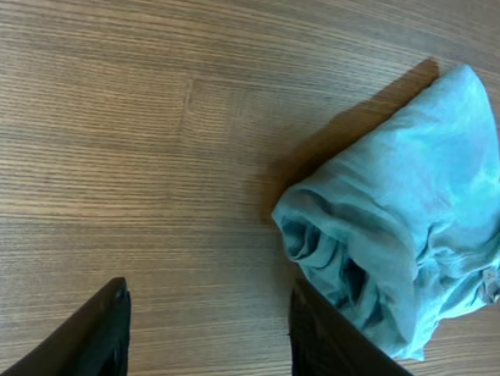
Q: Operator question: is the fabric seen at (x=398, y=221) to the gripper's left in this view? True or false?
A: false
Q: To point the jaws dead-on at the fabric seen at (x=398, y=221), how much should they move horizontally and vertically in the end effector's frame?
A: right 131 mm; down 91 mm
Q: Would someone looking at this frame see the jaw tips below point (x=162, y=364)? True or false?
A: false
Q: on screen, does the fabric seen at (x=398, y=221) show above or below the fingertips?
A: above
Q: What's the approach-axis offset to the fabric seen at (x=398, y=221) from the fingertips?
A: 159 mm
